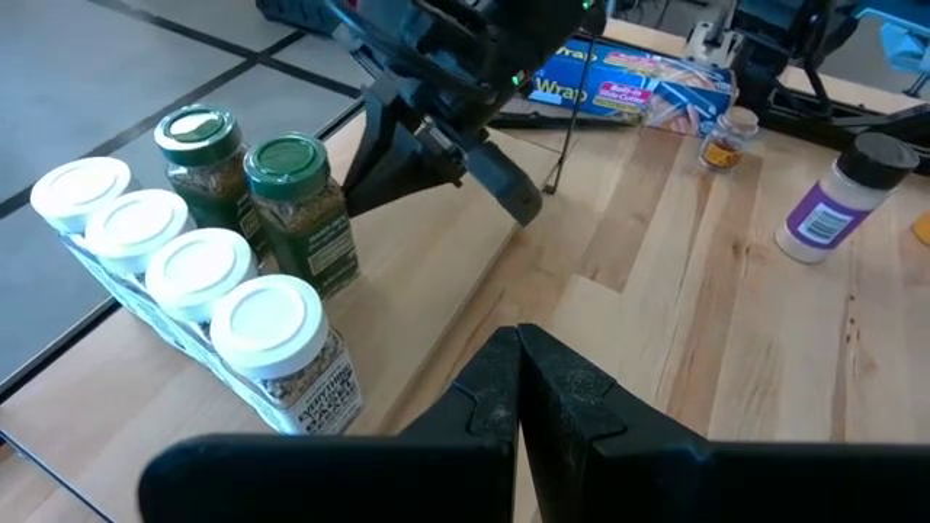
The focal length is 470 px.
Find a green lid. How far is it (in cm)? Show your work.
Position in the image: (285, 161)
Endpoints: (247, 175), (326, 158)
Size in the image = √((326 − 247)² + (175 − 158)²) = 81 px
True size ≈ 4.2 cm
Distance = focal length × true size ÷ size in the image = 470 × 4.2 ÷ 81 = 24.4 cm
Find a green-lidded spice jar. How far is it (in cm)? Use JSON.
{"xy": [298, 201], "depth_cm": 25.6}
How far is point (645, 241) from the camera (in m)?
0.435
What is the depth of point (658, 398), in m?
0.339
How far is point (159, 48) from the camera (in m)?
2.154
